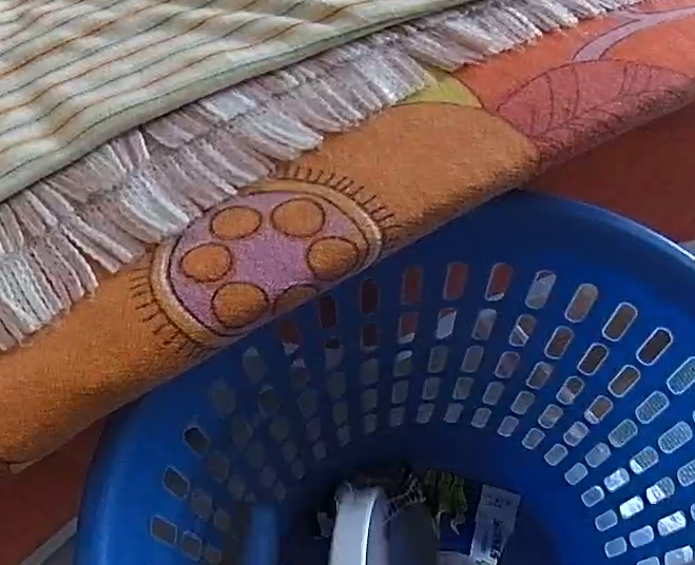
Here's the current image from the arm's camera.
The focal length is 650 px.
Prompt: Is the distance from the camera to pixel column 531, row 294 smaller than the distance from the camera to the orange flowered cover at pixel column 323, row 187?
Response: No

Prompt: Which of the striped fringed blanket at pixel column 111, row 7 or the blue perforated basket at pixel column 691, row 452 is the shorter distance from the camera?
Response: striped fringed blanket

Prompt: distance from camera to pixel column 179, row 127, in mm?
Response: 170

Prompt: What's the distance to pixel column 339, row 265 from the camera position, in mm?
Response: 154

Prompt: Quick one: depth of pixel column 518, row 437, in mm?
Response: 359

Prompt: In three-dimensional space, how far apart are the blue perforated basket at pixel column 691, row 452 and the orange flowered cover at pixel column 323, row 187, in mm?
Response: 197

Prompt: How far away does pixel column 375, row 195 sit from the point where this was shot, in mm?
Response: 162

